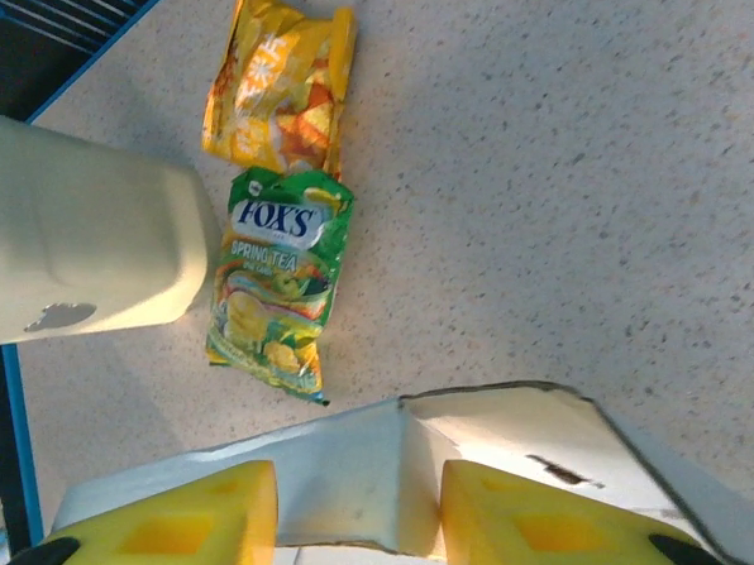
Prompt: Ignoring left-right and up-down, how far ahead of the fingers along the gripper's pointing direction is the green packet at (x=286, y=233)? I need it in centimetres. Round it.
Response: Estimated 26 centimetres.

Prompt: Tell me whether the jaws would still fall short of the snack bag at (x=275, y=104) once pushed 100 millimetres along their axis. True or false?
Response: True.

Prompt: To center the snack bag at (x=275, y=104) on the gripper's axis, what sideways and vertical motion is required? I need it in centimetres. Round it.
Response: Shift 6 centimetres left and 4 centimetres up.

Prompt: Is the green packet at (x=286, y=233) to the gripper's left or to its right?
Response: Looks like left.

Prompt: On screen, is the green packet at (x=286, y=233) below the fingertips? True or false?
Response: False.

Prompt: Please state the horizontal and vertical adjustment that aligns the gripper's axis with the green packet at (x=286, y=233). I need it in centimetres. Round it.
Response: It's 5 centimetres left and 4 centimetres down.

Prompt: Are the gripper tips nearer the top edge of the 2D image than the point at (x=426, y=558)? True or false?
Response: True.

